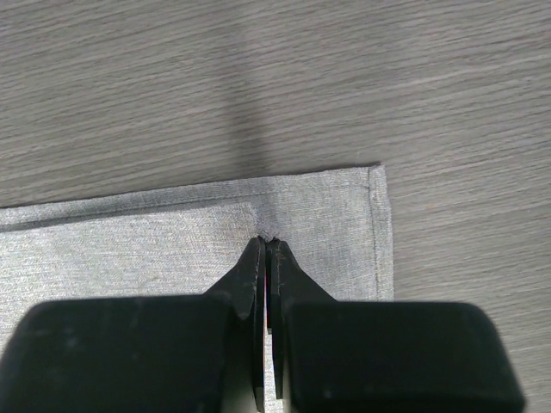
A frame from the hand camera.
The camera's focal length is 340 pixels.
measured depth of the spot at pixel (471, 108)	7.0 in
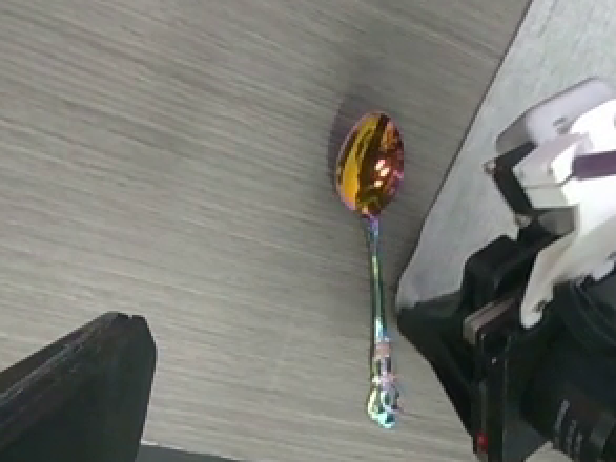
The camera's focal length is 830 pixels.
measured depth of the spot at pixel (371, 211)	15.2 in
